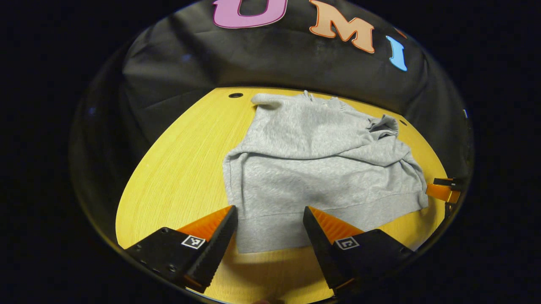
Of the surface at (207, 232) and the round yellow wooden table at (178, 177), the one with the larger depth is the round yellow wooden table at (178, 177).
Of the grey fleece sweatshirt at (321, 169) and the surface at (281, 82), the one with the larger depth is the surface at (281, 82).
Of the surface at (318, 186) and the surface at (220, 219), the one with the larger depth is the surface at (318, 186).
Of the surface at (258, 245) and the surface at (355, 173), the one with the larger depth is the surface at (355, 173).
